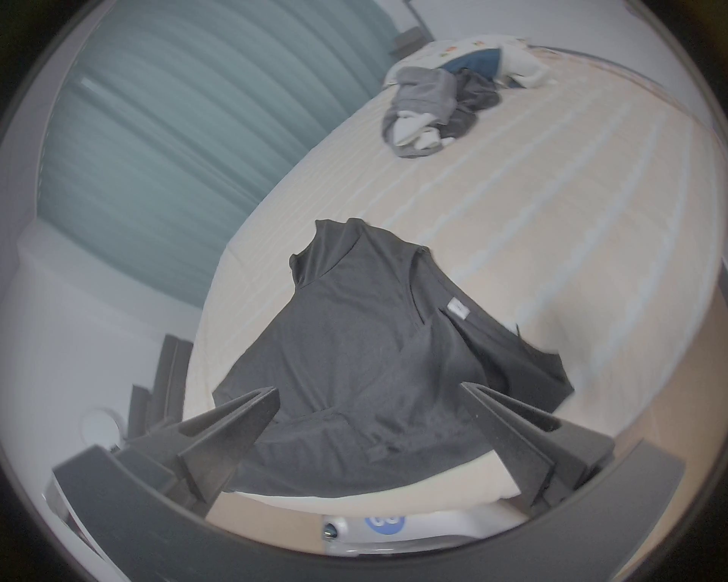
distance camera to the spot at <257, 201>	134.3 centimetres
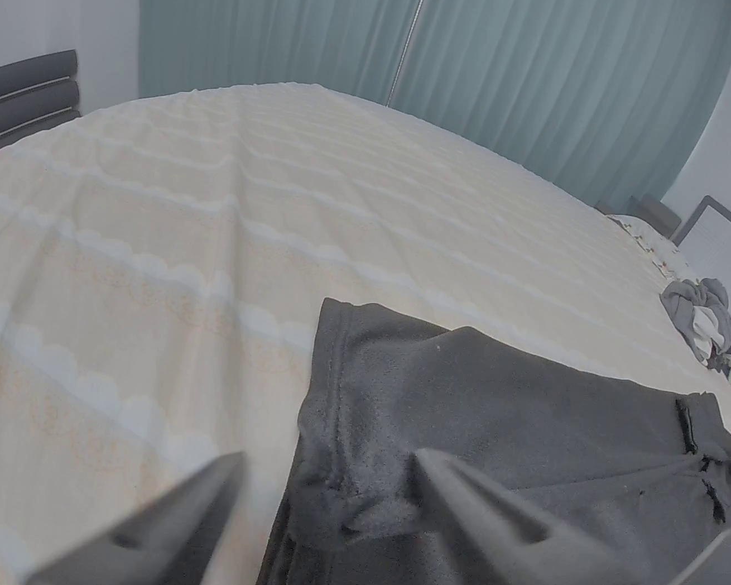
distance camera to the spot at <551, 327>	24.5 centimetres
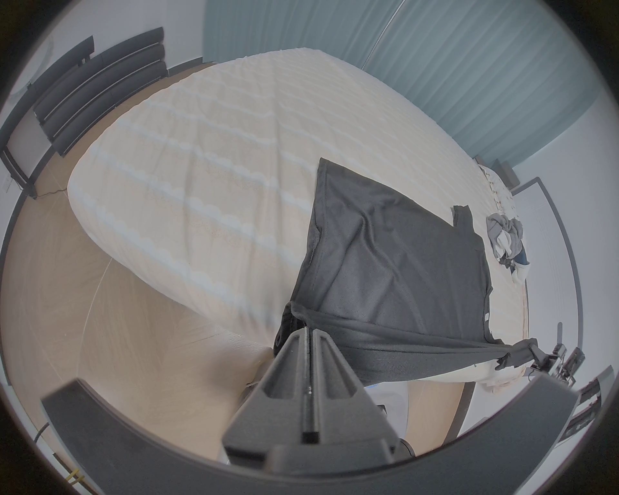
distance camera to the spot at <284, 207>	22.3 centimetres
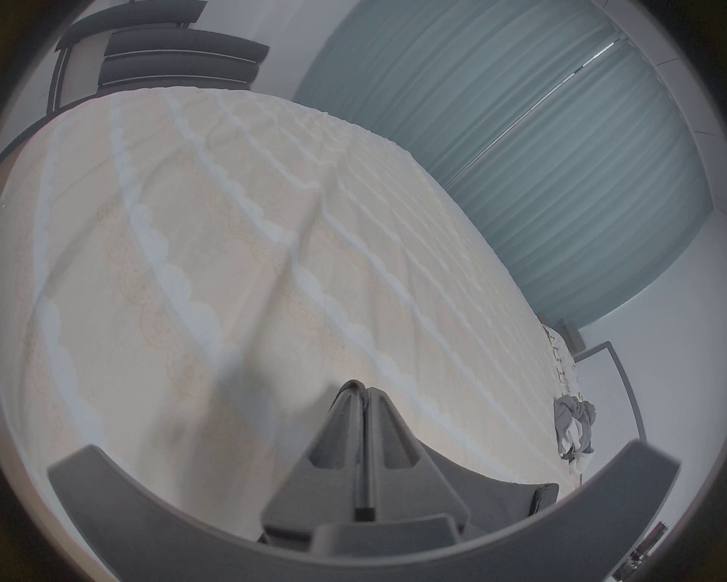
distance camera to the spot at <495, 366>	26.5 centimetres
